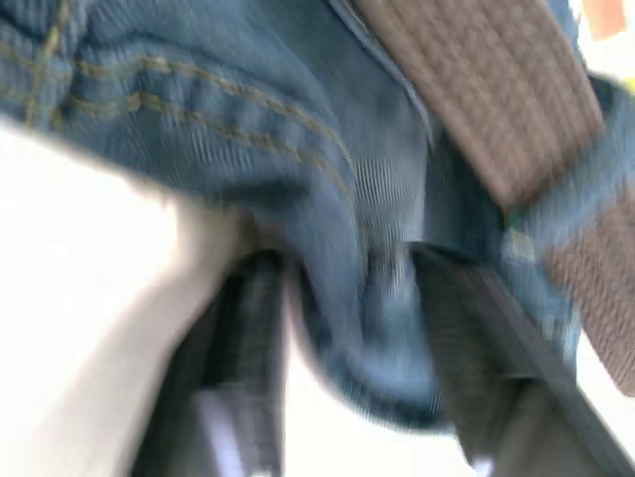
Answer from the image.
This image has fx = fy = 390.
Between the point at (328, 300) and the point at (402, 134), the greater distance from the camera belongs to the point at (402, 134).
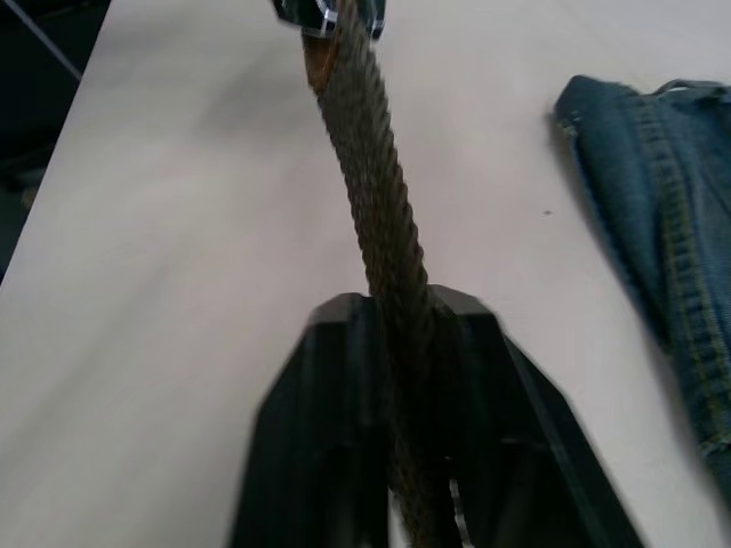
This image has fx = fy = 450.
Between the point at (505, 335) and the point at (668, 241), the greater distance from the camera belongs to the point at (668, 241).
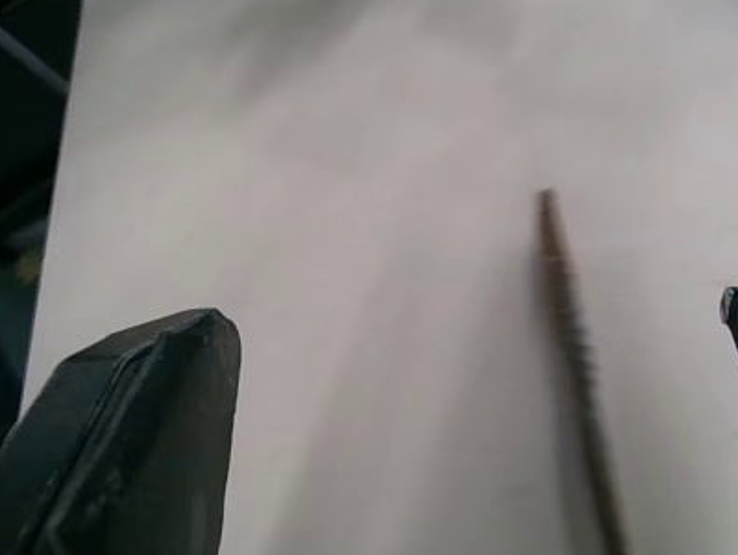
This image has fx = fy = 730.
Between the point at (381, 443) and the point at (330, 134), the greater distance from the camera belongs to the point at (330, 134).
